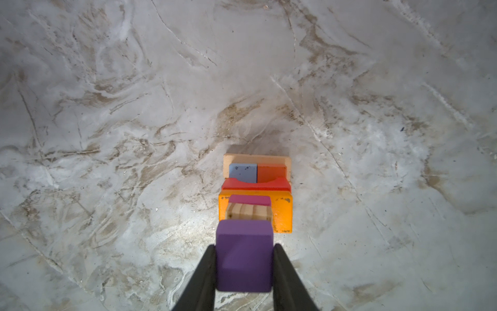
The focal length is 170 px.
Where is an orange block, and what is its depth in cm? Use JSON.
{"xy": [270, 172], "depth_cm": 17.6}
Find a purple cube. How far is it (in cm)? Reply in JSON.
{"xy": [244, 238], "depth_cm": 8.7}
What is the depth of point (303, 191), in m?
0.205
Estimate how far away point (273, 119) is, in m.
0.199
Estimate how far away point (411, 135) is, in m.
0.190
